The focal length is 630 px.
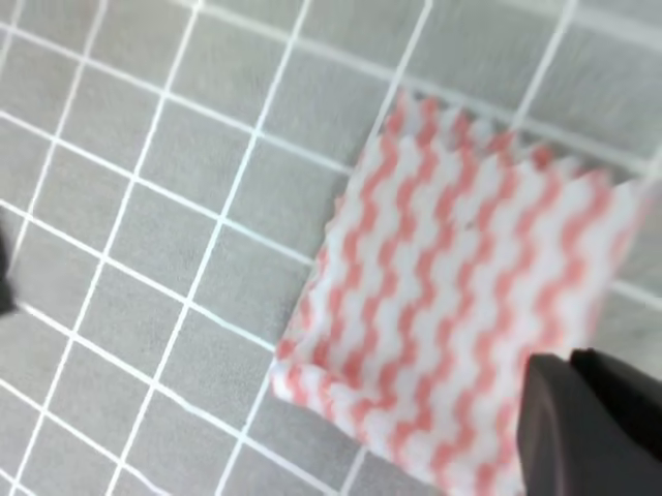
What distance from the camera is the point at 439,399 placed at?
232 mm

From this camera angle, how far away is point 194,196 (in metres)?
0.273

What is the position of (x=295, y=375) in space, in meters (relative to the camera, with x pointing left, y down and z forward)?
(0.010, 0.043, 0.247)

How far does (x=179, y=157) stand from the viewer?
27.6 centimetres

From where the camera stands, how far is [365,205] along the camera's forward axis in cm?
24.2

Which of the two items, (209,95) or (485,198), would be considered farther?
(209,95)

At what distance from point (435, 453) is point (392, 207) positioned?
91mm

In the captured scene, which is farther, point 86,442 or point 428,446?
point 86,442

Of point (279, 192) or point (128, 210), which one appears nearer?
point (279, 192)

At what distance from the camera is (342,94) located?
24.9cm

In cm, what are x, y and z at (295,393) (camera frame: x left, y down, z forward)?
(1.0, 5.0, 24.6)

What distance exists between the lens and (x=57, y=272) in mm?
298

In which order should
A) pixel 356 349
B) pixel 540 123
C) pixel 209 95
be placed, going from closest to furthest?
pixel 540 123 < pixel 356 349 < pixel 209 95

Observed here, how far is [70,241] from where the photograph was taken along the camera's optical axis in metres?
0.296

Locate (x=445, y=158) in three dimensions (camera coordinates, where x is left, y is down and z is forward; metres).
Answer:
(-0.047, -0.040, 0.234)

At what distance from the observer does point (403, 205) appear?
23.9 cm

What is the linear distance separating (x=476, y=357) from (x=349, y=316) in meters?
0.050

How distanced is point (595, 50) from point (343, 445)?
170mm

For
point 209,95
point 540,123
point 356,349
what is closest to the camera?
point 540,123

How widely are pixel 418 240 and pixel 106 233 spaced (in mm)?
145

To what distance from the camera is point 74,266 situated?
0.295m

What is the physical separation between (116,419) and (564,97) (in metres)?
0.227

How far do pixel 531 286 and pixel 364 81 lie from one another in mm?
100
